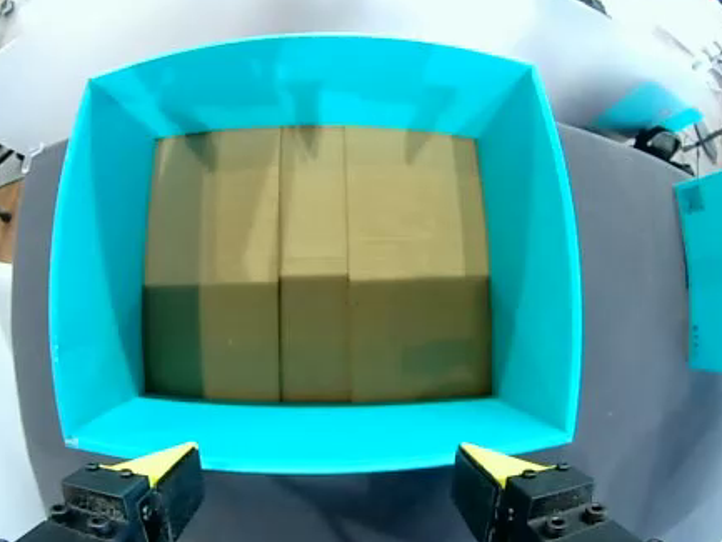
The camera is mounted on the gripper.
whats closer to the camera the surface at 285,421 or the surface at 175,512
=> surface at 175,512
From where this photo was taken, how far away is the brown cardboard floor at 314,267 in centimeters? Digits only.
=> 33.2
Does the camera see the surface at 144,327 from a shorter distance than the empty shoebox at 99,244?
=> No.
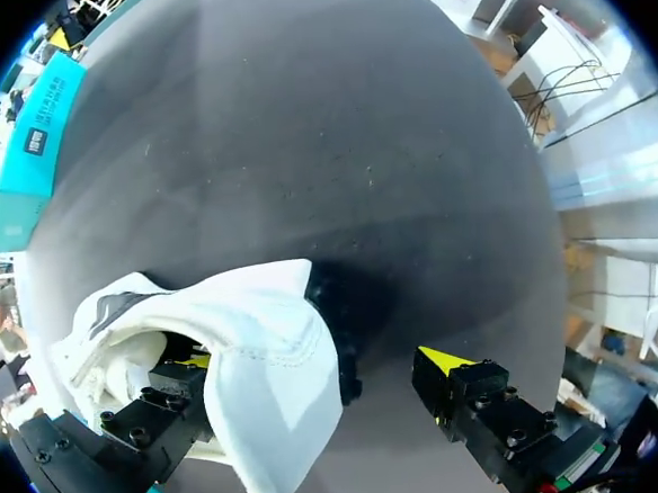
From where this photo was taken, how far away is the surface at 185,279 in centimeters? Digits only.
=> 16.2
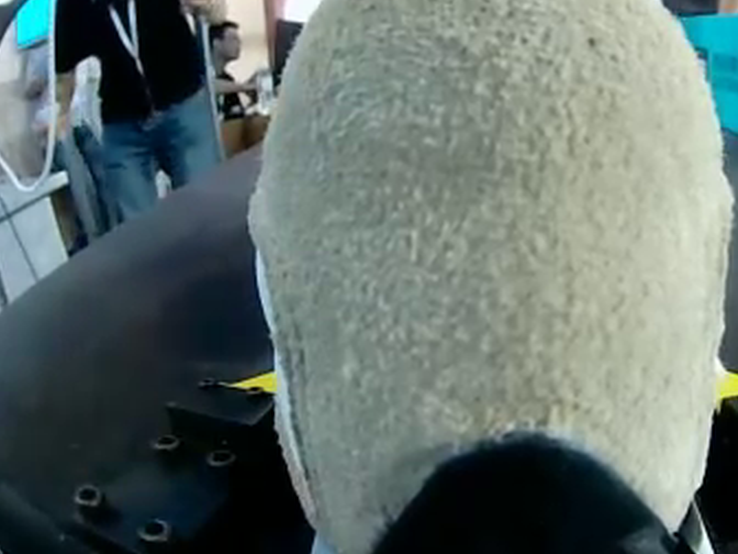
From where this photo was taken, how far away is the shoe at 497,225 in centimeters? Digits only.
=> 5.0
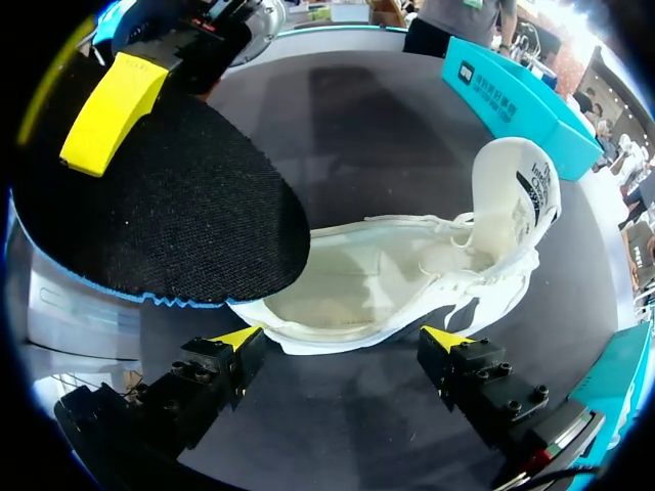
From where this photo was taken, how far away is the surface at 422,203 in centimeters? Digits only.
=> 24.8
